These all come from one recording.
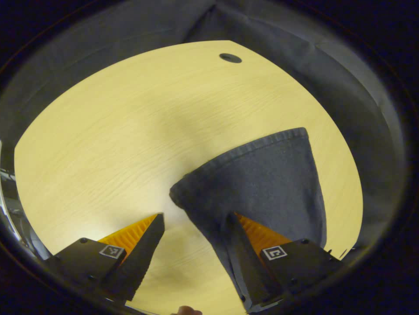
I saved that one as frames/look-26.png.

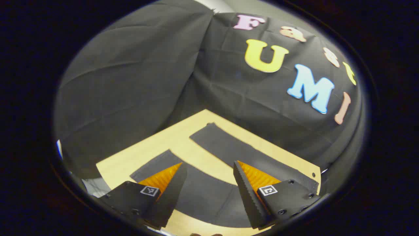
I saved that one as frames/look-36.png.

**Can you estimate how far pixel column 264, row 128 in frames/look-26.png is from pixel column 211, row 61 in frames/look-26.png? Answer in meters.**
0.13

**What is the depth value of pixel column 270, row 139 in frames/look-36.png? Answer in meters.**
0.87

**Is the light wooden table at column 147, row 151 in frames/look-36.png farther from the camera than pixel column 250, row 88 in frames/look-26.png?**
Yes

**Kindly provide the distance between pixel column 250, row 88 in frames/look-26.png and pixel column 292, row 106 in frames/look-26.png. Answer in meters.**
0.07

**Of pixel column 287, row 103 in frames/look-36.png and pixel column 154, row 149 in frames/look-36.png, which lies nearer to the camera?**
pixel column 154, row 149 in frames/look-36.png

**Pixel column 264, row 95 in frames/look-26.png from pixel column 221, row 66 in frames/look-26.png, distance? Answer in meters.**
0.07

